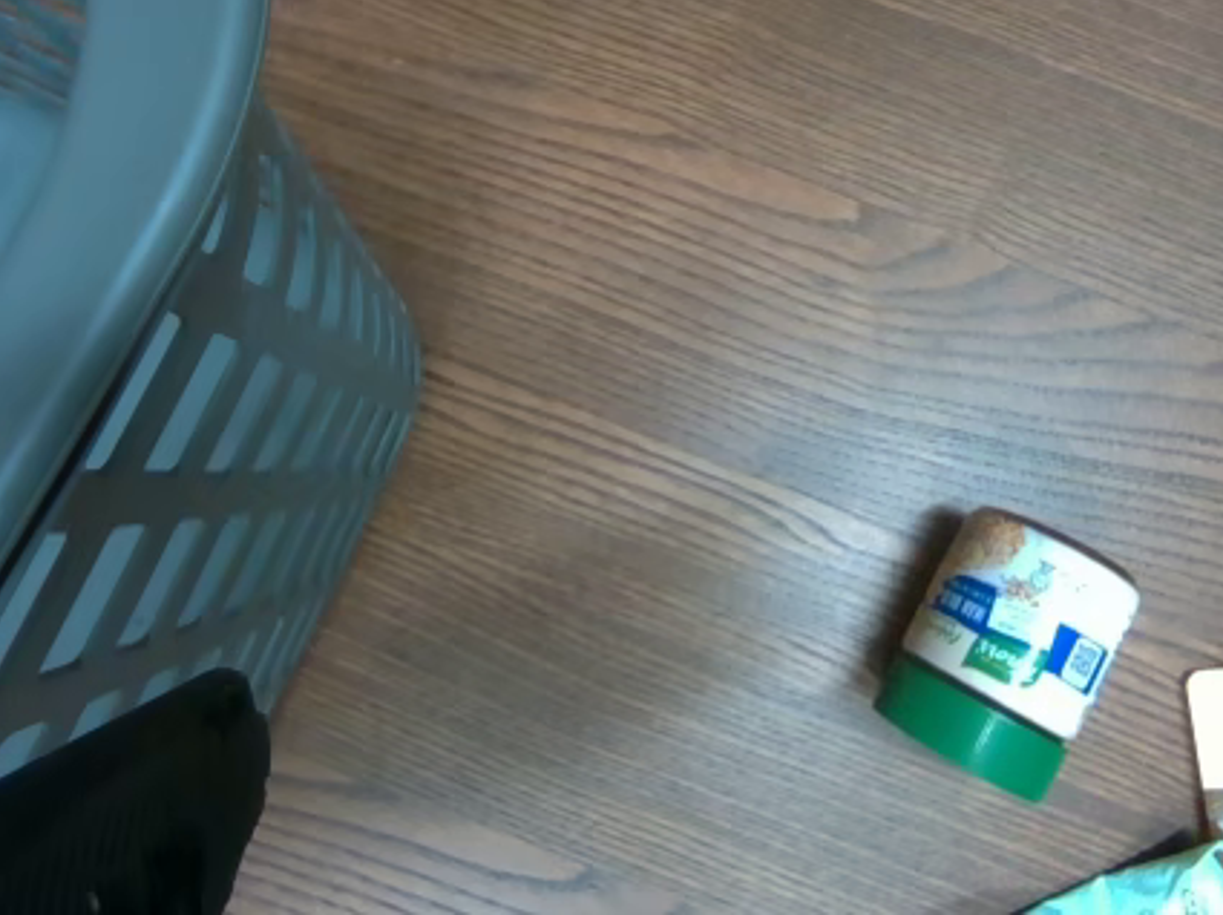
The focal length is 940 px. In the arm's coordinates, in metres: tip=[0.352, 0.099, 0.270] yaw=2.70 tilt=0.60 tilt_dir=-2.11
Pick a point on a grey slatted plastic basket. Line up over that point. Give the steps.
Grey slatted plastic basket: at (113, 343)
Going straight down, the gripper lands at: (685, 580)
Error right in the picture ≈ -0.065 m
Error up in the picture ≈ 0.040 m
Picture right, in the arm's axes = (cos(yaw), sin(yaw)) = (cos(2.70), sin(2.70)) = (-0.904, 0.427)
Picture up, in the arm's axes = (-sin(yaw), cos(yaw)) = (-0.427, -0.904)
Move = error right · picture right + error up · picture up = -0.065 · (-0.904, 0.427) + 0.040 · (-0.427, -0.904) = (0.042, -0.064) m
Target = tip + move = (0.352, 0.099) + (0.042, -0.064) = (0.394, 0.035) m
Distance to move = √(0.042² + (-0.064)²) = 0.077 m
Lined up before the move (within 0.02 m)? 0.077 ≥ 0.02, so no
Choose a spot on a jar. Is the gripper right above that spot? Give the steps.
Jar: at (997, 674)
Going straight down, the gripper lands at: (685, 580)
Error right in the picture ≈ 0.102 m
Error up in the picture ≈ -0.026 m
Picture right, in the arm's axes = (cos(yaw), sin(yaw)) = (cos(2.70), sin(2.70)) = (-0.904, 0.427)
Picture up, in the arm's axes = (-sin(yaw), cos(yaw)) = (-0.427, -0.904)
Move = error right · picture right + error up · picture up = 0.102 · (-0.904, 0.427) + (-0.026) · (-0.427, -0.904) = (-0.081, 0.067) m
Target = tip + move = (0.352, 0.099) + (-0.081, 0.067) = (0.271, 0.166) m
Distance to move = √((-0.081)² + 0.067²) = 0.105 m
Lined up (within 0.02 m)? 0.105 ≥ 0.02, so no
